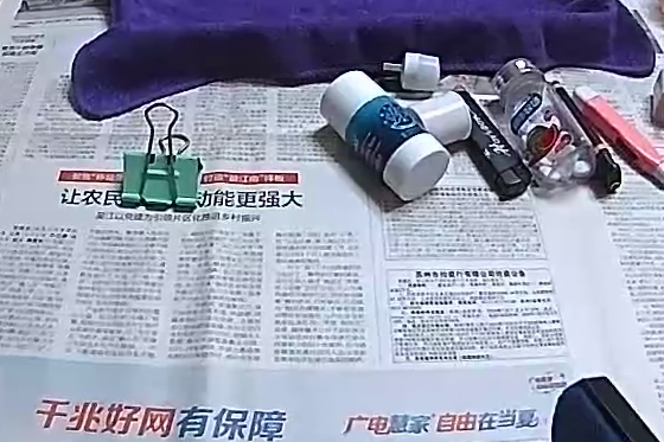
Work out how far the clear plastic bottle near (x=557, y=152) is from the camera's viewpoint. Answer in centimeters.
37.8 cm.
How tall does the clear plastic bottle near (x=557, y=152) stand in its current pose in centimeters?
3.2 cm.
